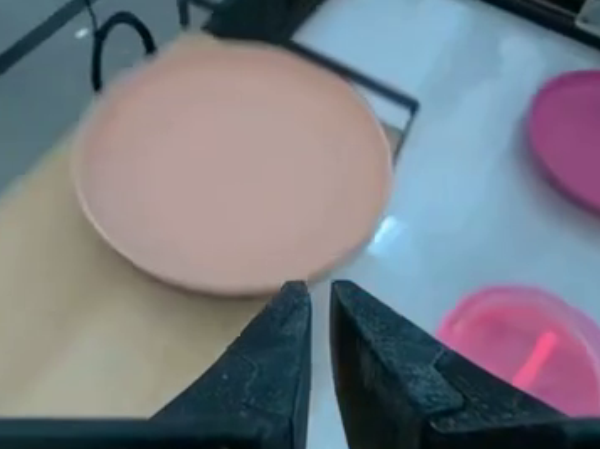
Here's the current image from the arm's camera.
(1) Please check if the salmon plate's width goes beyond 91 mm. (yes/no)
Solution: Yes.
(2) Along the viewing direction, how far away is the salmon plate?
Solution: 378 mm.
